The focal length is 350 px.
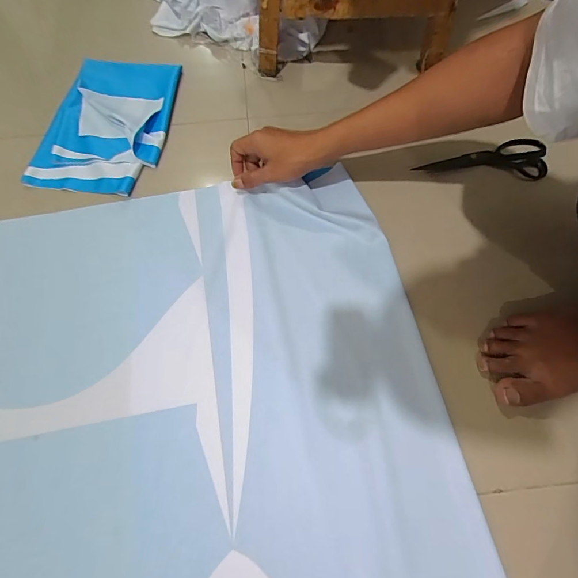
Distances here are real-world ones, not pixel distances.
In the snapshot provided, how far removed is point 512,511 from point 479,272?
0.291 metres

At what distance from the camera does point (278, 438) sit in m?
0.404

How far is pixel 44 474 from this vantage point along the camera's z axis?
399 millimetres

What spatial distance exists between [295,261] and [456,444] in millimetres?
301

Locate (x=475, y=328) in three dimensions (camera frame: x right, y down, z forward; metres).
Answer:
(0.249, 0.053, 0.462)

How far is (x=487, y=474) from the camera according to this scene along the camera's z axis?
1.290 ft

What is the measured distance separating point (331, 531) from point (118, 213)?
19.87 inches

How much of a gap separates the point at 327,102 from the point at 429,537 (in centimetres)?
65.8

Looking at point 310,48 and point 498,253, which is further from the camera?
point 310,48

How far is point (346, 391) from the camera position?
42.5 cm

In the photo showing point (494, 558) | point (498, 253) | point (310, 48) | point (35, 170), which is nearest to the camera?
point (494, 558)

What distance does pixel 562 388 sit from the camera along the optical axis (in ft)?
1.294

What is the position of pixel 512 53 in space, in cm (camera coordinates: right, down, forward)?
(22.2, -23.5, 34.5)

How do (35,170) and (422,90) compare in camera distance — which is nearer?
(422,90)

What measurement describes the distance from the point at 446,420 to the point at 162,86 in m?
0.686

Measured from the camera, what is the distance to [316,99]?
0.626 meters

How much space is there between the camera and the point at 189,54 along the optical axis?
66.2 cm

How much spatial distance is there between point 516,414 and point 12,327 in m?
0.652

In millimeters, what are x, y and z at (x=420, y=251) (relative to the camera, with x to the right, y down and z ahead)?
(190, -54, 500)

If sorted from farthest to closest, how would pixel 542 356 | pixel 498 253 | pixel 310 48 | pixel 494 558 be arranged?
pixel 310 48
pixel 498 253
pixel 542 356
pixel 494 558

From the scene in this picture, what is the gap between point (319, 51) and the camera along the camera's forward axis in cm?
66.9

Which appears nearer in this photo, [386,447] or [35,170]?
[386,447]

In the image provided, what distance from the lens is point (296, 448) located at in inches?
15.78
